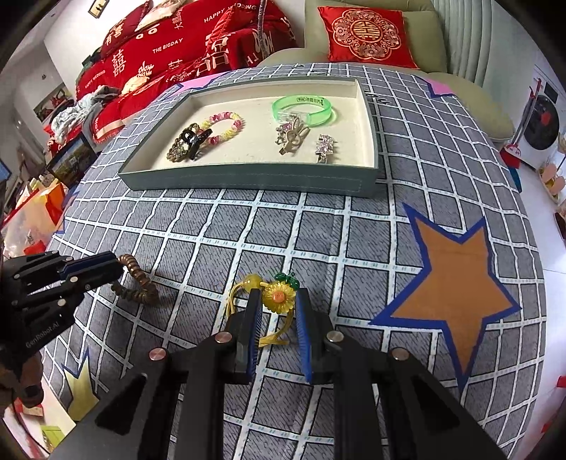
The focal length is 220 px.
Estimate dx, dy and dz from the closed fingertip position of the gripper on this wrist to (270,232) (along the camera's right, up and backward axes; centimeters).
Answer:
(-0.7, 4.4, -4.3)

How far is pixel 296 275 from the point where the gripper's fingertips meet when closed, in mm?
29

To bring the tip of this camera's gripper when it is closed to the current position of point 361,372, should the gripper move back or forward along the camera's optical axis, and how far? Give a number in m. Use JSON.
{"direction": "back", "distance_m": 0.073}

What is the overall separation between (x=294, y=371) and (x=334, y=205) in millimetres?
131

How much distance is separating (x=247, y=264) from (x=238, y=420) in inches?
4.58

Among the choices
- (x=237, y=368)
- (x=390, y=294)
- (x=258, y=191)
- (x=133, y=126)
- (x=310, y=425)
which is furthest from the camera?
(x=133, y=126)

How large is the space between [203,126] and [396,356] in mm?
319

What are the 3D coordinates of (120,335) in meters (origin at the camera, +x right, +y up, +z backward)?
(-0.145, -0.086, -0.148)

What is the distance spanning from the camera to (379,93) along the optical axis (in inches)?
10.61

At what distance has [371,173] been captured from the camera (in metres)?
0.148

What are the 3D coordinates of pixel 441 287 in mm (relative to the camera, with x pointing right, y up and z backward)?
(123, -34, -127)

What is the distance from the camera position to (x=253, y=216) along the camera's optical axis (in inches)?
7.21

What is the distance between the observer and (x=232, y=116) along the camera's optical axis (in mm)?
258

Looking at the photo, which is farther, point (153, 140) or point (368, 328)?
point (153, 140)

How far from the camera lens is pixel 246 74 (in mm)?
388

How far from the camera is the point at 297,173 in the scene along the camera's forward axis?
165 millimetres

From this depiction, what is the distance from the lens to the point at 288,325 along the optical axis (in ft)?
0.427

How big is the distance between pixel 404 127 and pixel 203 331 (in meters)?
0.312

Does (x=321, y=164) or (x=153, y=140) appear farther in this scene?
(x=153, y=140)

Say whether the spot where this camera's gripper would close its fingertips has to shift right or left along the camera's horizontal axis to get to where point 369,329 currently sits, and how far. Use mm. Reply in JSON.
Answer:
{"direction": "right", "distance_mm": 60}

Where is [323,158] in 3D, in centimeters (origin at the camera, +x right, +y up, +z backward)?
(4.4, 8.0, -19.5)

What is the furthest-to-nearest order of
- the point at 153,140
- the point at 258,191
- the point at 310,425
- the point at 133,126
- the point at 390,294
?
the point at 133,126
the point at 153,140
the point at 258,191
the point at 390,294
the point at 310,425

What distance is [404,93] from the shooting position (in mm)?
269

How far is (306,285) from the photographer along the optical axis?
5.81 inches

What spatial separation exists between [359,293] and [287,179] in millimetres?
105

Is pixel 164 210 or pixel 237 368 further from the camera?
pixel 164 210

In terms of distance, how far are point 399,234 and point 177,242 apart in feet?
0.622
